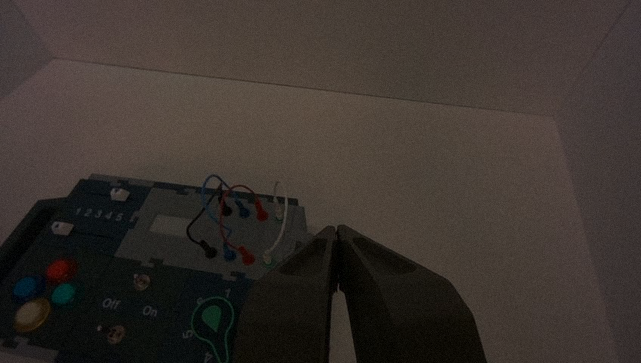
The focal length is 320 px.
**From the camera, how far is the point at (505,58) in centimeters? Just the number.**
53.1

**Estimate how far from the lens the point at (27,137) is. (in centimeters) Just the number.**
59.5

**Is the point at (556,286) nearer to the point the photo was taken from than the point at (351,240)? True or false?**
false

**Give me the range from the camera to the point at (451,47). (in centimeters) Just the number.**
53.0

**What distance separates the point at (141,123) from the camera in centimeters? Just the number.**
60.4

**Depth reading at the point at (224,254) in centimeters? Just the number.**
35.8

